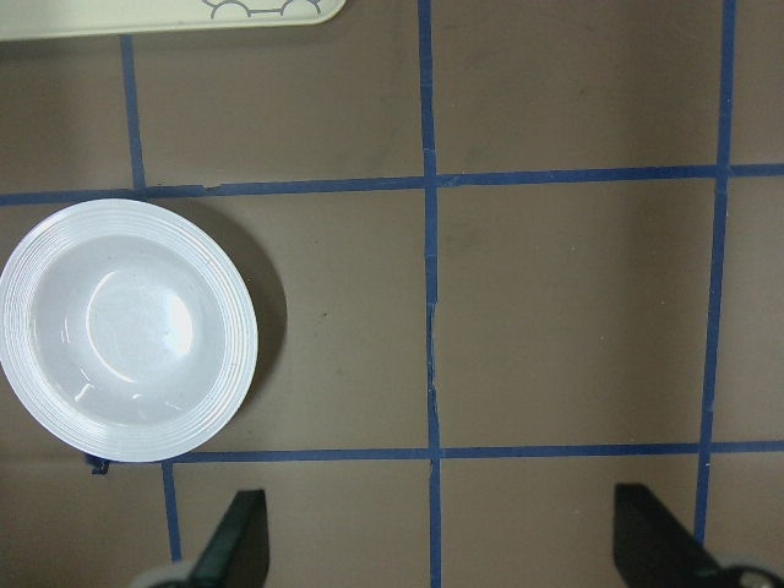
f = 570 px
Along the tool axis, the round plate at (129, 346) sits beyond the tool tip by 33.5 cm.
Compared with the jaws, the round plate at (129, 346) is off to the left.
